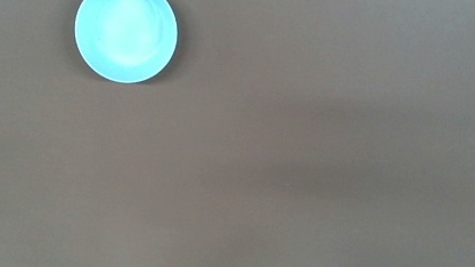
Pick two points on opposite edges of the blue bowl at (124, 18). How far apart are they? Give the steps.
Actual size ≈ 12.0 cm
Edges: (75, 31), (177, 31)
Apparent size = 177 - 75 = 102 px
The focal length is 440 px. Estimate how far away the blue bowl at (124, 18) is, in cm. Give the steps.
Distance = focal length * actual size / apparent size = 440 * 12.0 / 102 = 51.8 cm
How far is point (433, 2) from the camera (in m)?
0.564
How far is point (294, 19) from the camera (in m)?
0.564
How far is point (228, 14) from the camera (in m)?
0.558
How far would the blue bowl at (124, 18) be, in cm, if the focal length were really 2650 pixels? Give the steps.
Distance = focal length * actual size / apparent size = 2650 * 12.0 / 102 = 311.8 cm
